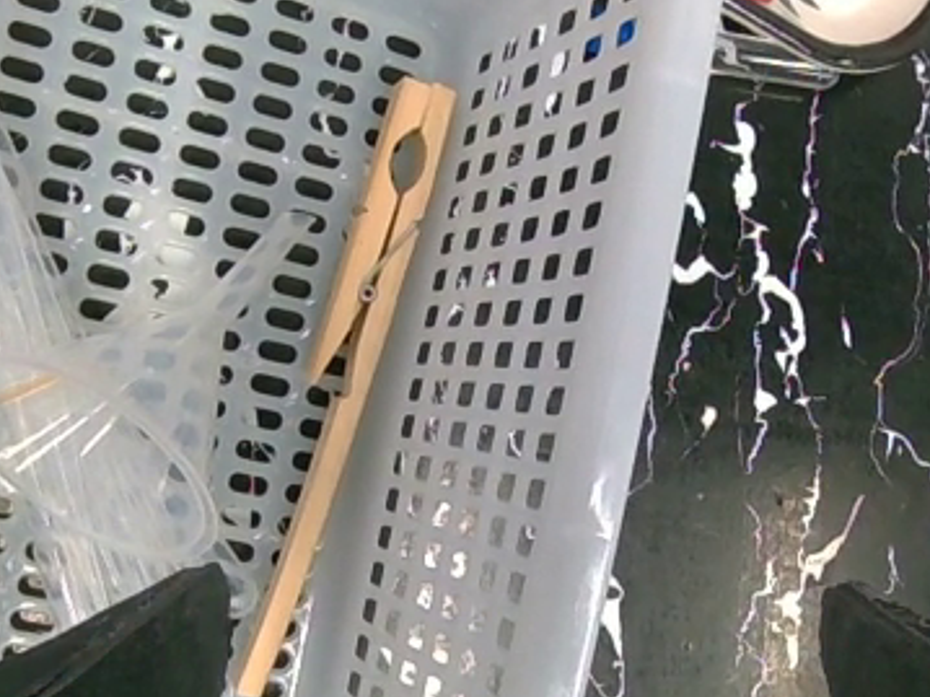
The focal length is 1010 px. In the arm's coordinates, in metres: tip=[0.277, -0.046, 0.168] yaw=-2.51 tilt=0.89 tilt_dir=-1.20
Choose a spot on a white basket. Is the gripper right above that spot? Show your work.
White basket: pixel (208, 3)
Spot straight below the gripper: (386, 527)
Gap right in the picture ≈ -0.047 m
Gap up in the picture ≈ 0.144 m
Picture right, in the arm's axes = (cos(yaw), sin(yaw)) = (cos(-2.51), sin(-2.51)) = (-0.807, -0.590)
Picture up, in the arm's axes = (-sin(yaw), cos(yaw)) = (0.590, -0.807)
Move = gap right · picture right + gap up · picture up = -0.047 · (-0.807, -0.590) + 0.144 · (0.590, -0.807) = (0.123, -0.088) m
Goal = tip + move = (0.277, -0.046) + (0.123, -0.088) = (0.400, -0.134) m
Distance to move = √(0.123² + (-0.088)²) = 0.151 m
Lined up (within 0.02 m)? 0.151 ≥ 0.02, so no
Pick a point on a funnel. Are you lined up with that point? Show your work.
Funnel: pixel (99, 423)
Spot straight below the gripper: (386, 527)
Gap right in the picture ≈ -0.073 m
Gap up in the picture ≈ 0.027 m
Picture right, in the arm's axes = (cos(yaw), sin(yaw)) = (cos(-2.51), sin(-2.51)) = (-0.807, -0.590)
Picture up, in the arm's axes = (-sin(yaw), cos(yaw)) = (0.590, -0.807)
Move = gap right · picture right + gap up · picture up = -0.073 · (-0.807, -0.590) + 0.027 · (0.590, -0.807) = (0.075, 0.021) m
Goal = tip + move = (0.277, -0.046) + (0.075, 0.021) = (0.352, -0.025) m
Distance to move = √(0.075² + 0.021²) = 0.078 m
Lined up (within 0.02 m)? 0.078 ≥ 0.02, so no
